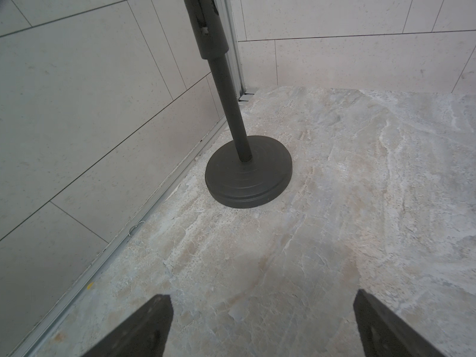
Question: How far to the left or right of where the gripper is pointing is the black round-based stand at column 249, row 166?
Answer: 1.8 centimetres to the left, roughly.

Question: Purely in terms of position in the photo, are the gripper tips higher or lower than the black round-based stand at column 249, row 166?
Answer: The gripper tips are lower in the photo.

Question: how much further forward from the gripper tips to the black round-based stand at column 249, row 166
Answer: About 16.0 centimetres along the axis.

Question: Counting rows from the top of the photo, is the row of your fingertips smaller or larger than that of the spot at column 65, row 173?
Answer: The row number is larger for the fingertips.

